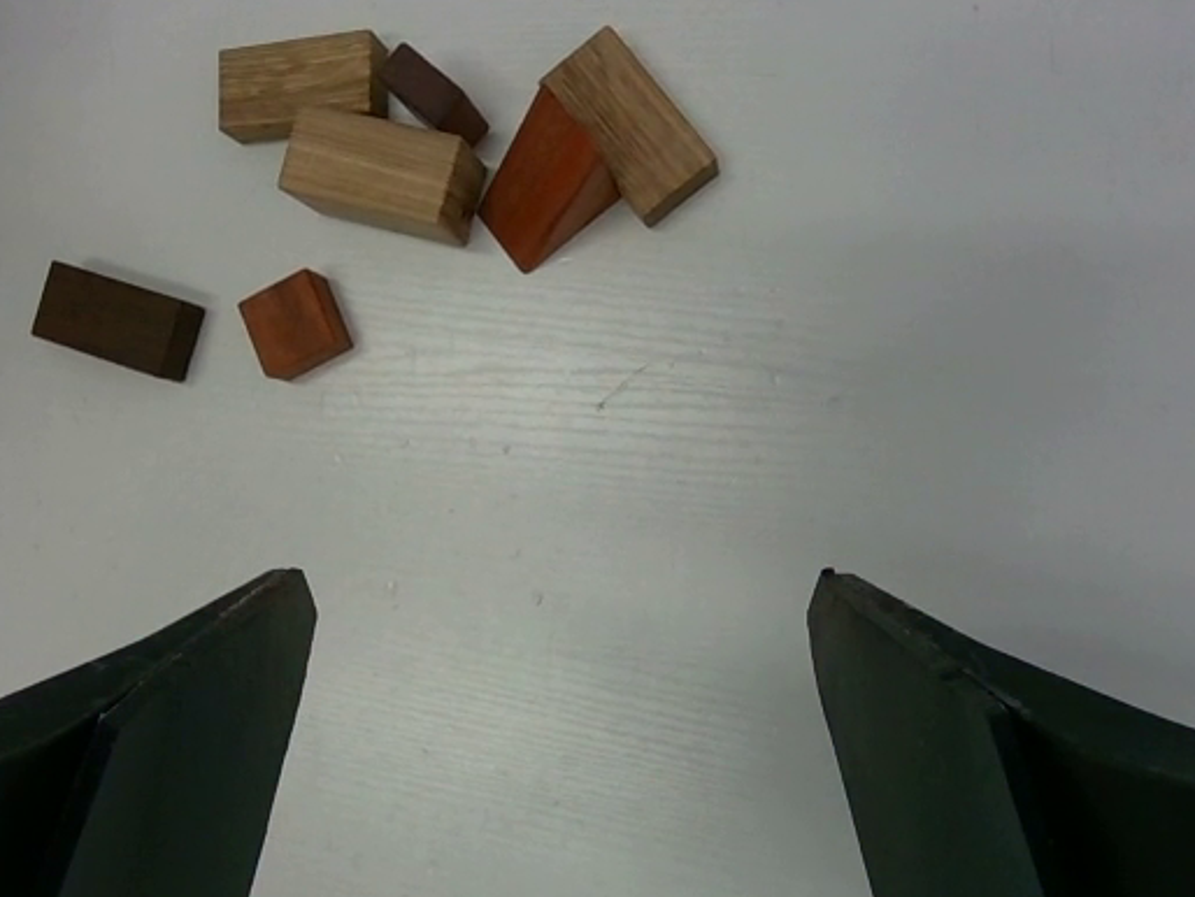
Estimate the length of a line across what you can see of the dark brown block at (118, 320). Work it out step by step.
Physical size ≈ 2.9 cm
Opposite edges: (106, 359), (130, 283)
Size in pixels = √((130 - 106)² + (359 - 283)²) = 80 px
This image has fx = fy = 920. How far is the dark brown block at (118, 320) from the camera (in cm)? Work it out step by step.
Distance from the camera = focal length × physical size / size in pixels = 920 × 2.9 / 80 = 33.4 cm
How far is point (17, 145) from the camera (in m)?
0.358
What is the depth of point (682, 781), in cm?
29.6
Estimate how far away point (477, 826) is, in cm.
31.0
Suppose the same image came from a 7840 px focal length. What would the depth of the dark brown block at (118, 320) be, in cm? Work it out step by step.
Distance from the camera = focal length × physical size / size in pixels = 7840 × 2.9 / 80 = 284.2 cm
